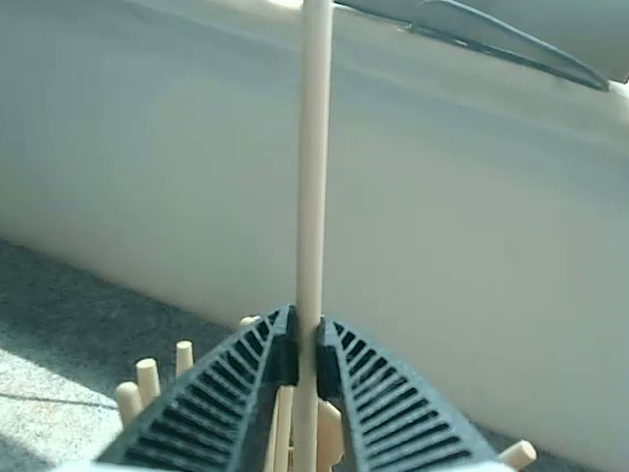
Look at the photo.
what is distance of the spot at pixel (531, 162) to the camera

30.4 cm

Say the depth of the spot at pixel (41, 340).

39.2 cm

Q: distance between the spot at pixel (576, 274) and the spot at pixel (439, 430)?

28.4 cm

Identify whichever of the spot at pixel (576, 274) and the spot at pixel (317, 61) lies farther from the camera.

The spot at pixel (576, 274)

